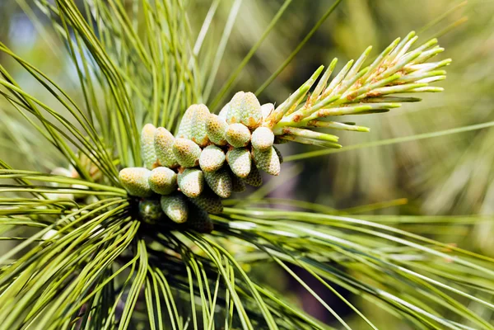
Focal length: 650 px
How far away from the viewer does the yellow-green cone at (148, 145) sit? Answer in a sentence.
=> Relative to the camera, the yellow-green cone at (148, 145) sits at a depth of 177 millimetres.
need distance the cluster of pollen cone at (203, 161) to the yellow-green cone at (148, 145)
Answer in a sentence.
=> The 3D distance between the cluster of pollen cone at (203, 161) and the yellow-green cone at (148, 145) comes to 22 millimetres.
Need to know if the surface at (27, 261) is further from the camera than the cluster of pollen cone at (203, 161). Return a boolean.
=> False
